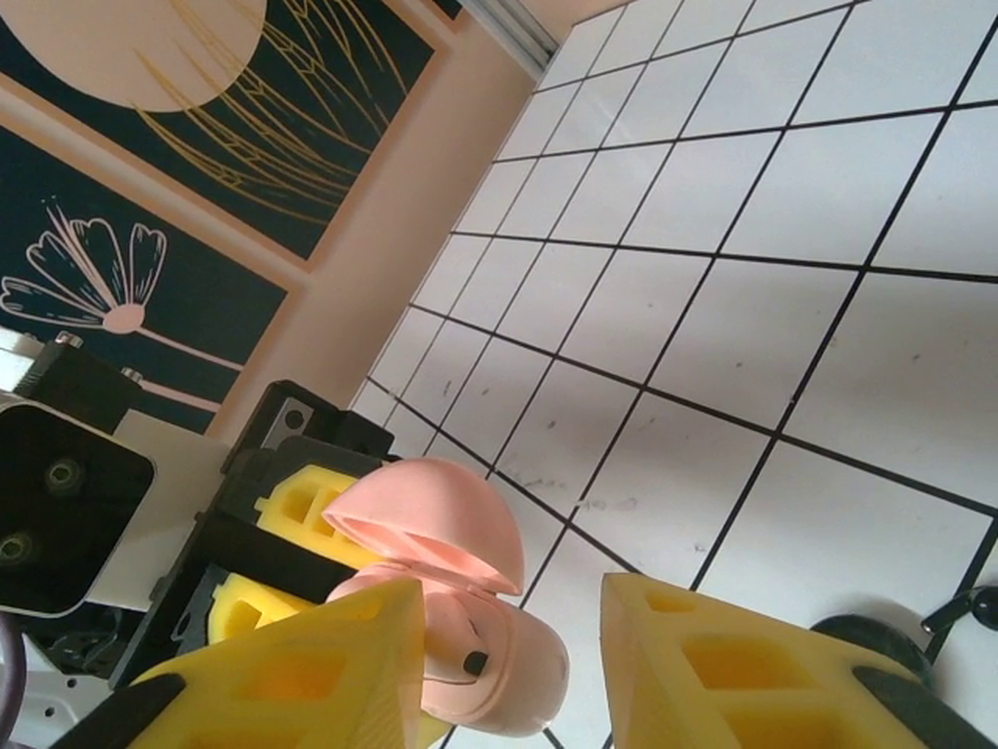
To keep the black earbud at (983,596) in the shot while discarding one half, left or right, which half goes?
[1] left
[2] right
1

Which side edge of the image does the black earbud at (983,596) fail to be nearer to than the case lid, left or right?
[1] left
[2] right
1

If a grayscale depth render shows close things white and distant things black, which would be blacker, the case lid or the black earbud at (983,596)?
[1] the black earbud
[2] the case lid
1

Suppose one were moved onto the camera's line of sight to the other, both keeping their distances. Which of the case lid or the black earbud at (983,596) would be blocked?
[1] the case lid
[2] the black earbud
2

